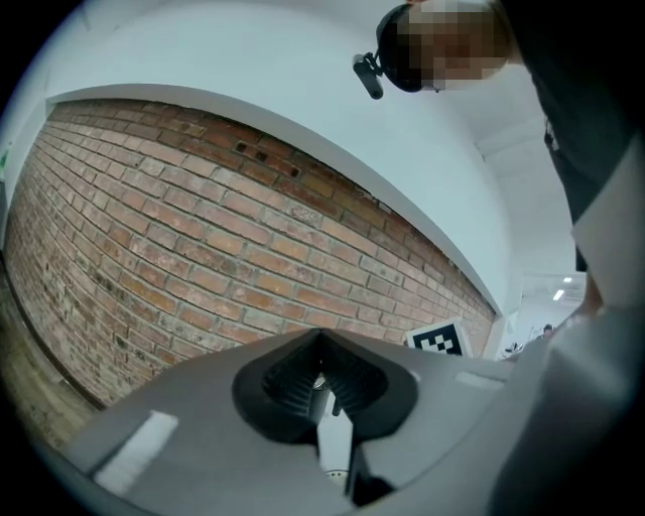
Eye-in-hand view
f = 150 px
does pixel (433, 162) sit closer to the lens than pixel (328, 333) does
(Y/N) N
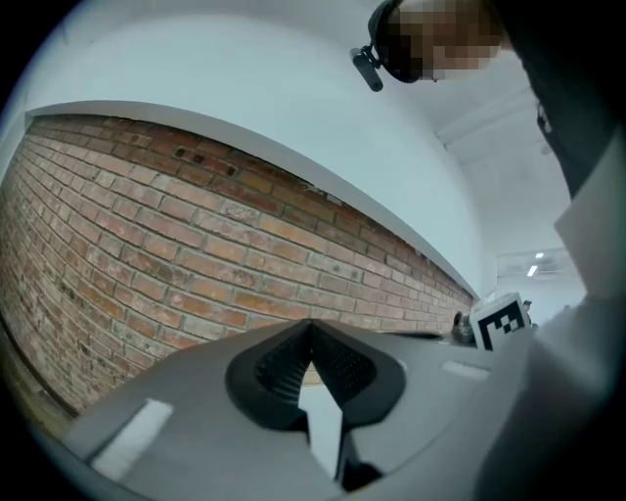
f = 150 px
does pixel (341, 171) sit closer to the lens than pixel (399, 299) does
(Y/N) Y
